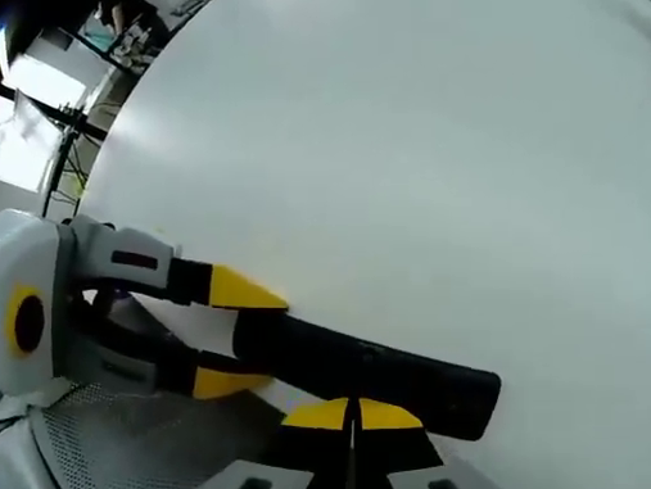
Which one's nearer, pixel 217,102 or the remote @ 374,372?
The remote @ 374,372.

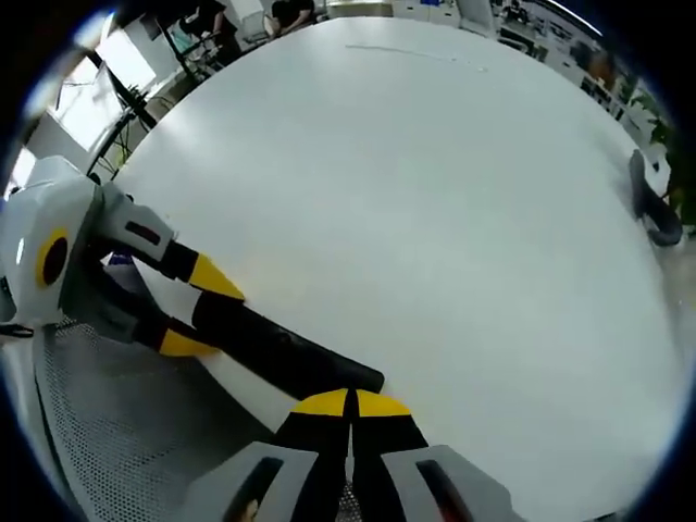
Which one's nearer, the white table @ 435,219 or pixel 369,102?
The white table @ 435,219.

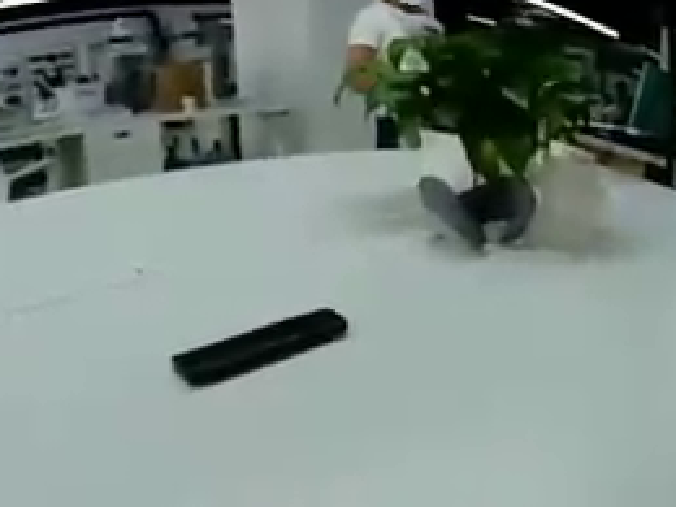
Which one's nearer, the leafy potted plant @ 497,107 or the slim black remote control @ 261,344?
The slim black remote control.

